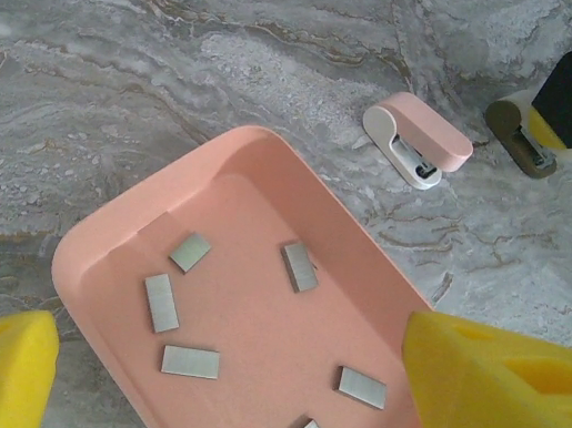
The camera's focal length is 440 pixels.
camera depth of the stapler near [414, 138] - 27 cm
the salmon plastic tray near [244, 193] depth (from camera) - 25 cm
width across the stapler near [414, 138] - 6 cm
